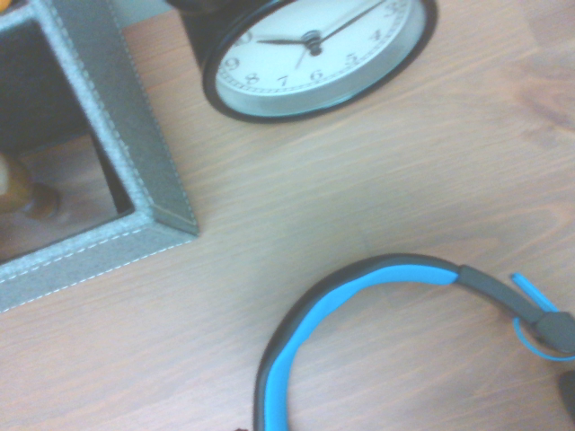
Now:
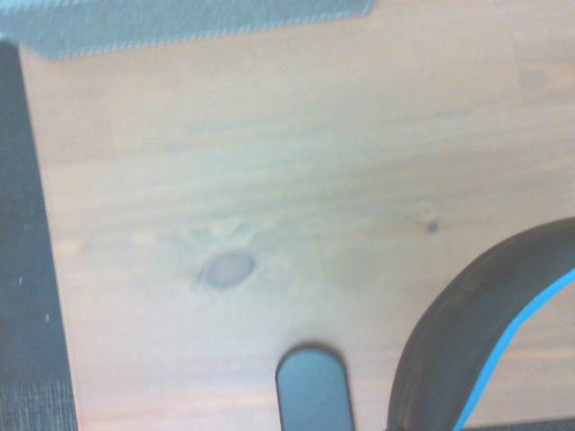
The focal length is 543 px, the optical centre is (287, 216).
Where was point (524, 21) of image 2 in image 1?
[367, 224]
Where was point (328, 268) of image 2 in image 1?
out of view
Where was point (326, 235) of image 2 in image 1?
out of view
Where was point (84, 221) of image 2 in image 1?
out of view
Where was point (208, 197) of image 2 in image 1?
out of view
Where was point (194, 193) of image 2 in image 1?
out of view
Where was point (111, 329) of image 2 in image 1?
out of view
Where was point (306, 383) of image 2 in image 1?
out of view
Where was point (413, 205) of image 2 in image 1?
out of view
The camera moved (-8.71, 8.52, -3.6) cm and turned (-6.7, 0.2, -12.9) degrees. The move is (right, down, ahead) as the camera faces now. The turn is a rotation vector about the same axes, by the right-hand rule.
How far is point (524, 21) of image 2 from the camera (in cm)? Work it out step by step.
Match in image 1: (367, 224)
Lens distortion: small
With the camera's turn undone = (367, 224) rotated by (6.7, -0.2, 12.9) degrees = (369, 178)
Disparity in y = 178 - 21 = 157 px
Pixels from centre = 178 - 216 = -38 px
Depth = (focal length · move down - pixels from centre · move ahead) / disparity = (543 · 8.52 - (-38) · (-3.6)) / 157 = (4626.36 - 136.8) / 157 = 4489.56 / 157 = 28.6 cm
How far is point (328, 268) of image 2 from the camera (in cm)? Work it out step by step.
Match in image 1: out of view, so can't triangulate
Depth by eye ≈ 29.5 cm
